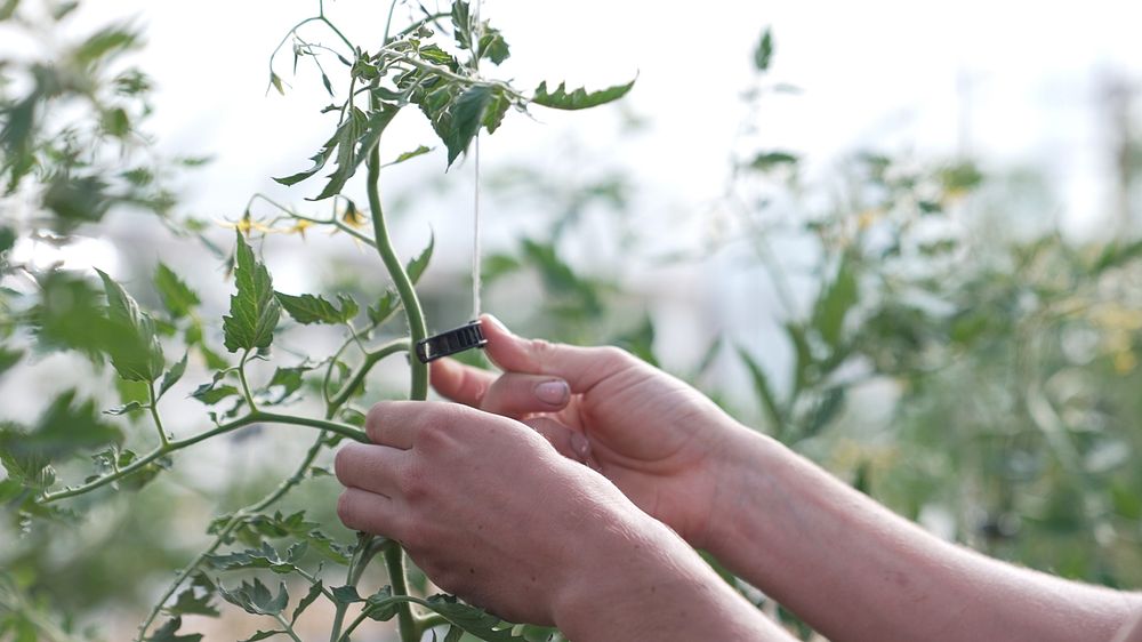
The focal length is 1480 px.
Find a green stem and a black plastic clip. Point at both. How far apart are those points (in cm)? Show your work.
Green stem: pixel (198, 439), depth ≈ 49.6 cm
Black plastic clip: pixel (451, 342), depth ≈ 52.8 cm
Offset in the image plane ≈ 8.9 cm
Depth offset = 52.8 − 49.6 = 3.2 cm
Straight-line distance = √(offset in the image plane² + depth offset²) = √(8.9² + 3.2²) = 9.5 cm
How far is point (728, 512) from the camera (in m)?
0.65
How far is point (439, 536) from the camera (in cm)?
50.9
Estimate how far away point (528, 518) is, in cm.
50.0
